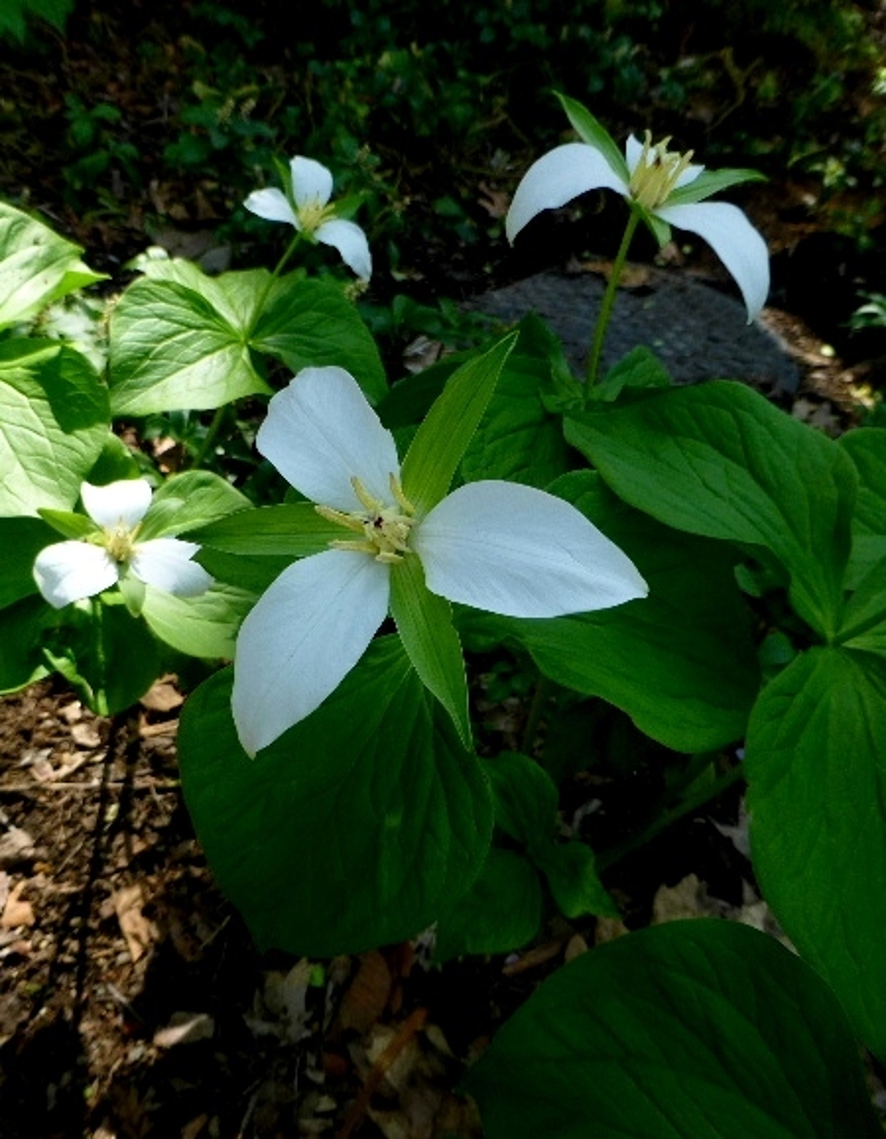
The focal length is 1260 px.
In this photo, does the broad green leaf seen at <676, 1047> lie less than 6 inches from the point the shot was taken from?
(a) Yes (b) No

b

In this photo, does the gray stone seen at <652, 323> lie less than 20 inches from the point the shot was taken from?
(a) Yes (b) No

b

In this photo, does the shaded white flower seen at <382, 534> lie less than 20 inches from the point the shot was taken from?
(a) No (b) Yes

b

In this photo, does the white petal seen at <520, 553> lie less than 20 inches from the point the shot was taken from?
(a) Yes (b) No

a

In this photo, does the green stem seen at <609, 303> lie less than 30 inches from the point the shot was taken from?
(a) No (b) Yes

b

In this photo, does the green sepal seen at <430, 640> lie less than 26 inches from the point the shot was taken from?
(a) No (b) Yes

b

